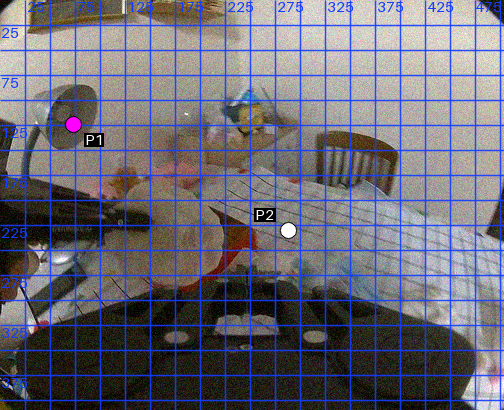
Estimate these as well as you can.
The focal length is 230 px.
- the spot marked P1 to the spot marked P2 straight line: 519 mm
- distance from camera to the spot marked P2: 492 mm
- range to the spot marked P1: 364 mm
